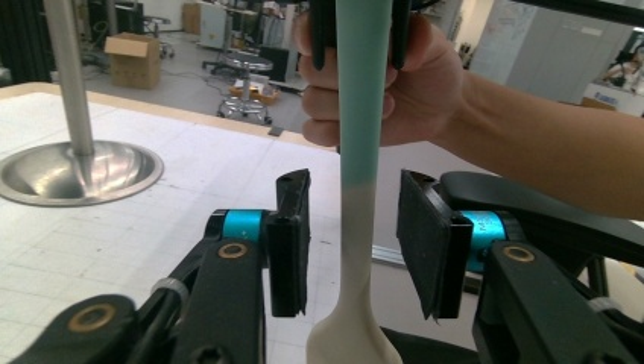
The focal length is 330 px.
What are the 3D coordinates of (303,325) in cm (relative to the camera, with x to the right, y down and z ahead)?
(-1.3, 10.0, 22.8)

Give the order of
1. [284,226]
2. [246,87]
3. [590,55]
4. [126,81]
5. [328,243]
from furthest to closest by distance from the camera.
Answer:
[590,55] → [126,81] → [246,87] → [328,243] → [284,226]

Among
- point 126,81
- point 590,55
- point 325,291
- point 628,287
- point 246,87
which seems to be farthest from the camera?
point 590,55

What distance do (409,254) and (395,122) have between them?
0.133 m

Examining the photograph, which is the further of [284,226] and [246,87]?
[246,87]

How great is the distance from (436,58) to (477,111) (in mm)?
69

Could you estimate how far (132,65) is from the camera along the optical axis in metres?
2.559

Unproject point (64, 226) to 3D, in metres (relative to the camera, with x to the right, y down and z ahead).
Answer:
(-0.211, 0.037, 0.267)

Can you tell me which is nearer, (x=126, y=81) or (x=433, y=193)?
(x=433, y=193)

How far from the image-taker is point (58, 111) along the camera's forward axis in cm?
46.3

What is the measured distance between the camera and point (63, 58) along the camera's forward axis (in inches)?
11.56

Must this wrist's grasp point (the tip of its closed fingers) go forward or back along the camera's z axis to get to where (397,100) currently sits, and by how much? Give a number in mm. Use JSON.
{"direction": "forward", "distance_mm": 91}

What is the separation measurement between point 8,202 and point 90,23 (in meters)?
3.578

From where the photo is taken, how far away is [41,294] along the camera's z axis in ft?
0.692

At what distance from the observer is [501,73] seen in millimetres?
3671

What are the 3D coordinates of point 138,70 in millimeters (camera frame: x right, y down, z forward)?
(-1446, -881, 2583)

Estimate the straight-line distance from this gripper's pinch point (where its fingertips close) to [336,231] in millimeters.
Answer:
225

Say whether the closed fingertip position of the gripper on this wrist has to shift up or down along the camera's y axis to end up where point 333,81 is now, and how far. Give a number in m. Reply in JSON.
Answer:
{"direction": "up", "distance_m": 0.057}

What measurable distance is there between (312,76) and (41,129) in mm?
420

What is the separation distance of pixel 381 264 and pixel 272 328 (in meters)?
0.123

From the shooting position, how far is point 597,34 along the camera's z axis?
10.581ft

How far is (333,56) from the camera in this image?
0.157 m

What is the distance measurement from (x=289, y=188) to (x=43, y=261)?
0.245 metres

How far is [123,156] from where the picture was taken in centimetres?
36.7

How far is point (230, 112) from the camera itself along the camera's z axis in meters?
2.413

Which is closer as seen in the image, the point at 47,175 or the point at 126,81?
the point at 47,175

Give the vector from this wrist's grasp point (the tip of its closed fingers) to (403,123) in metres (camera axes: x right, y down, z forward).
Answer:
(0.043, -0.046, 0.102)
